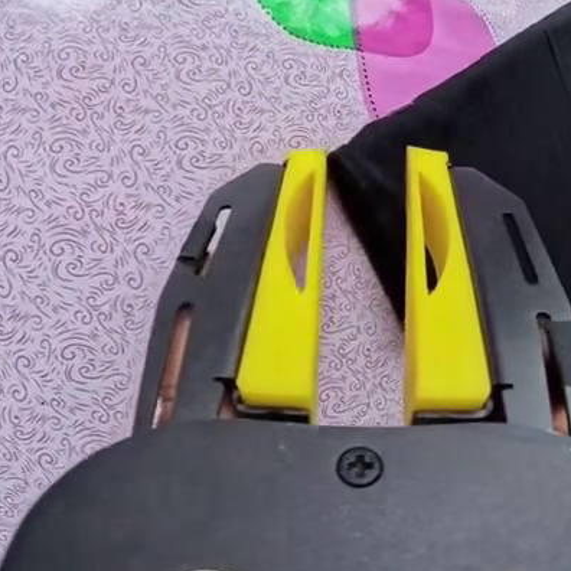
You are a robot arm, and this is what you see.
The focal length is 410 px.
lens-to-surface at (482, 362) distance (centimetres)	6.9
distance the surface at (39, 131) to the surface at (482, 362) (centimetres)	15.0
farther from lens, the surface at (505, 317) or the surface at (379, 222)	surface at (379, 222)
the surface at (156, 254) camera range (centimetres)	14.4
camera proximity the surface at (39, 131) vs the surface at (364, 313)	surface at (39, 131)
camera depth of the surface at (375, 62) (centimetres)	17.5
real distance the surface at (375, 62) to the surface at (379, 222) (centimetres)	8.1
